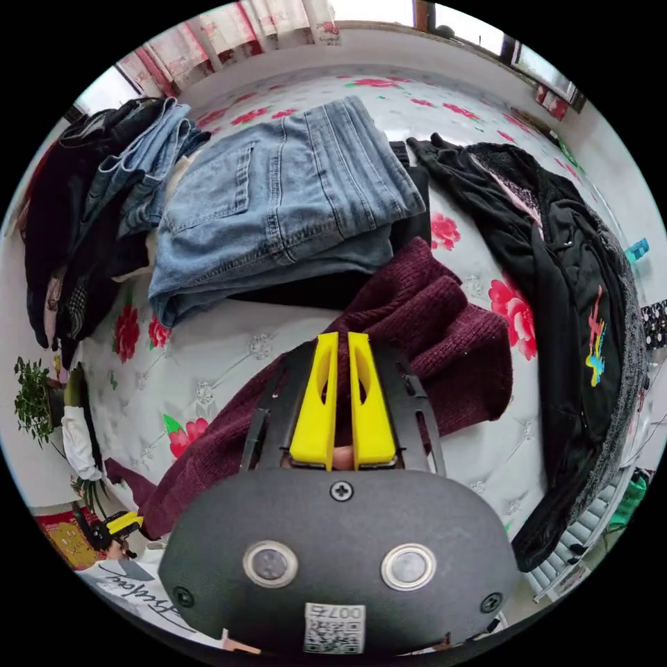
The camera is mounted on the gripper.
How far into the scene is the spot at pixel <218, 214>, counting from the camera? 13cm
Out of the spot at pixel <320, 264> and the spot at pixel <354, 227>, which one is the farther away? the spot at pixel <320, 264>
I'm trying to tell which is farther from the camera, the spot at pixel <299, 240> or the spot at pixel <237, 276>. the spot at pixel <237, 276>
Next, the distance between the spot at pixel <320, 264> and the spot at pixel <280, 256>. 3cm
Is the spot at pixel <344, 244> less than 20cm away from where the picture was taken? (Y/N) Y
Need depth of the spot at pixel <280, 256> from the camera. 14cm
